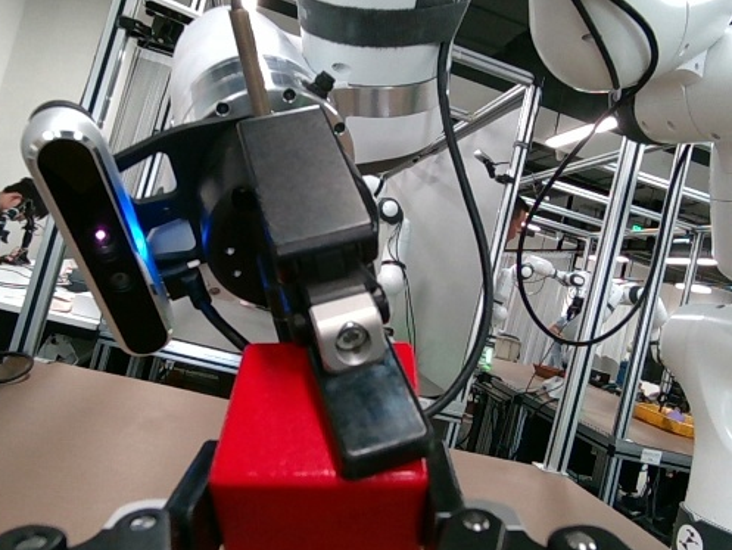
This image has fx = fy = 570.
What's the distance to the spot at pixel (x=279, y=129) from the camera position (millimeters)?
172
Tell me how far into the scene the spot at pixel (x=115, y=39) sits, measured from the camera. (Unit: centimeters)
111.4
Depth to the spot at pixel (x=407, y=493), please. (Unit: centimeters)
12.8
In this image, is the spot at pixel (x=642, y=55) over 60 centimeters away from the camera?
No
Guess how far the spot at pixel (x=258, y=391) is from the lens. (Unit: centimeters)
14.6
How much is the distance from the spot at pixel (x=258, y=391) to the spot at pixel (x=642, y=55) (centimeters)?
42.1
